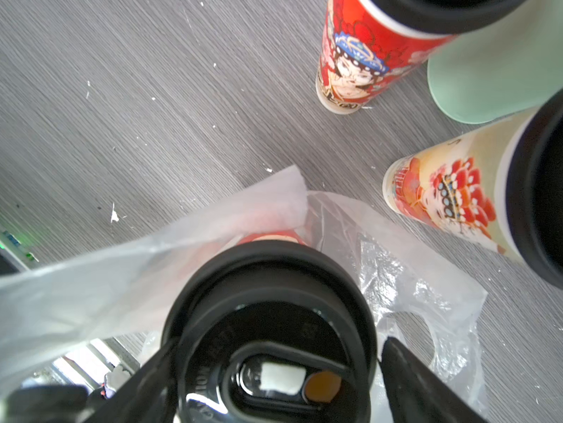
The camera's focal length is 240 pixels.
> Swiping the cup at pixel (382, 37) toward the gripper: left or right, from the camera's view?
left
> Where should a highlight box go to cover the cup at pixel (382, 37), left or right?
right
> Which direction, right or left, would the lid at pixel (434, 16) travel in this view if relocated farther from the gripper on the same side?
right
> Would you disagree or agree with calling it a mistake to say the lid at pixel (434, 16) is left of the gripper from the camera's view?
agree
